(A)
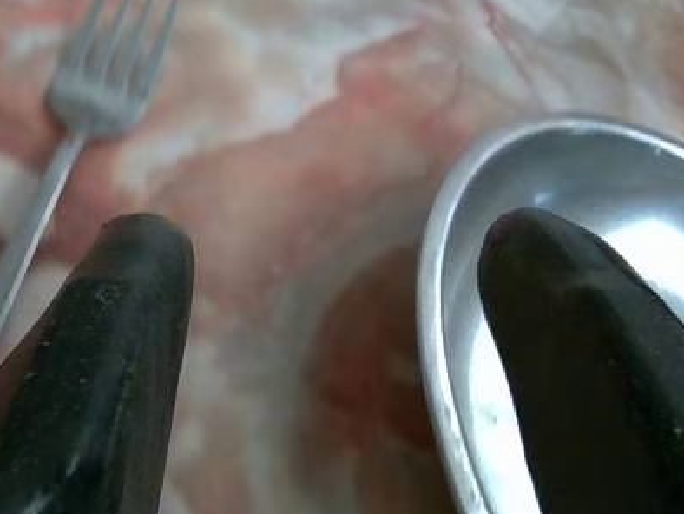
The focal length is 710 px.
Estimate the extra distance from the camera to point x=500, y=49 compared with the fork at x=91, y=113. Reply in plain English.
Depth difference is 122 millimetres.
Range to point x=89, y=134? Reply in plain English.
Roughly 164 millimetres from the viewpoint.
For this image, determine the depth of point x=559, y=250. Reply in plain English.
Around 90 millimetres.
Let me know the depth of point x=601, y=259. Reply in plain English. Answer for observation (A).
Maybe 88 millimetres.
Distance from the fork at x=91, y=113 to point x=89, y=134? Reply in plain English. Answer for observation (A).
Close to 7 millimetres.
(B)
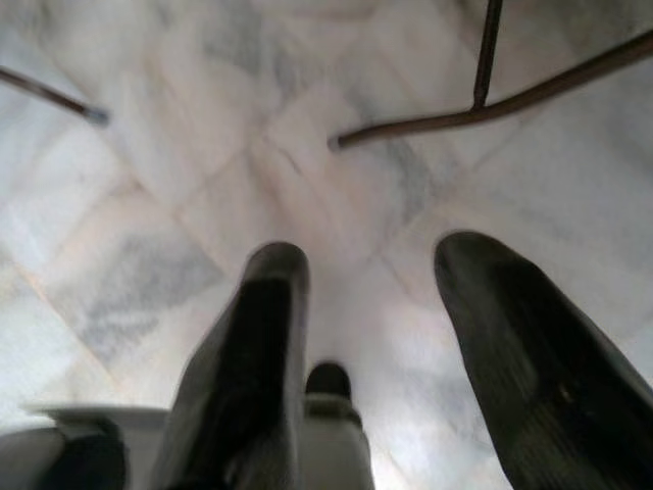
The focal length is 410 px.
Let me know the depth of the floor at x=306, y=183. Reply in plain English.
I'd say 669 millimetres.
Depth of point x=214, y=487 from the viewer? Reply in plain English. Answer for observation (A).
It's roughly 132 millimetres from the lens.
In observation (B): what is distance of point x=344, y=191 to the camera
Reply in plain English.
That's 660 millimetres.
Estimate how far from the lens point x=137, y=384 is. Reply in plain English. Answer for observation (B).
Approximately 649 millimetres.
